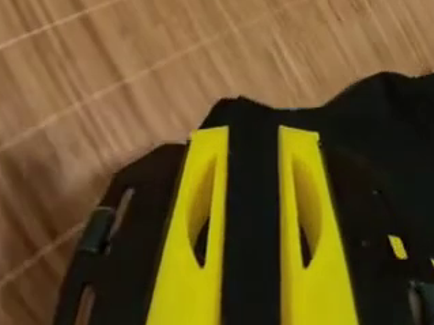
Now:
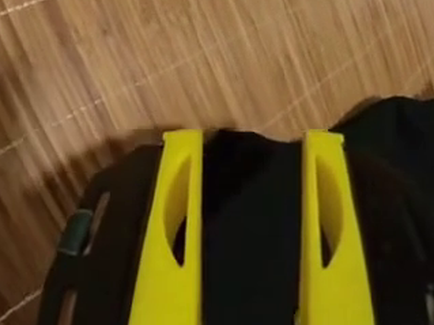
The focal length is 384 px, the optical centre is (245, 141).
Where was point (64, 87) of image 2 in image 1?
[100, 73]
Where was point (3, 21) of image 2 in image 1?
[53, 30]
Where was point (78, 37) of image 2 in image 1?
[107, 39]
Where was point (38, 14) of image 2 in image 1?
[78, 25]
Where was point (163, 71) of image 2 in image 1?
[173, 60]
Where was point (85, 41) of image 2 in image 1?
[112, 41]
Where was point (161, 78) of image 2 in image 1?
[172, 65]
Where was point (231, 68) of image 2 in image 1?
[228, 57]
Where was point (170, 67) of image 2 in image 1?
[178, 57]
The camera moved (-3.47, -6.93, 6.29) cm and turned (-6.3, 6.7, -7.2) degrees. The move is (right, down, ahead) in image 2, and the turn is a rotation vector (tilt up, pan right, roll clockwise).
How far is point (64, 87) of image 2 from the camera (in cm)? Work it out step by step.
Same point in image 1: (100, 73)
Lens distortion: too large to triangulate
Estimated depth ≈ 20.1 cm
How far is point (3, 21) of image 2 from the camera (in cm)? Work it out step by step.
Same point in image 1: (53, 30)
Lens distortion: too large to triangulate
Estimated depth ≈ 17.6 cm
